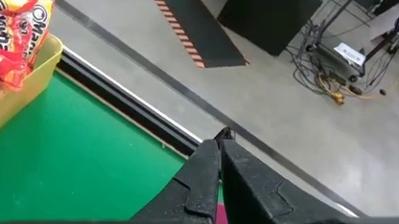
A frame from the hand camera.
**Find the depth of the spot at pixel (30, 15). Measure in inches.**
It's roughly 12.9 in from the lens.

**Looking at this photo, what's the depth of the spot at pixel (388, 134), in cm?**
Roughly 266.3 cm from the viewpoint.

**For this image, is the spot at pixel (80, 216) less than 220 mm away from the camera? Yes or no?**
No

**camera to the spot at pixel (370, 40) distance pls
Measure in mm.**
Close to 3580 mm.

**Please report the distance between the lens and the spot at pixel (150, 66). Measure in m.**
Depth: 1.878 m.

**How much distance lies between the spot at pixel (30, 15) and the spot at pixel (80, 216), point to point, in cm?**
My estimate is 21.9 cm.

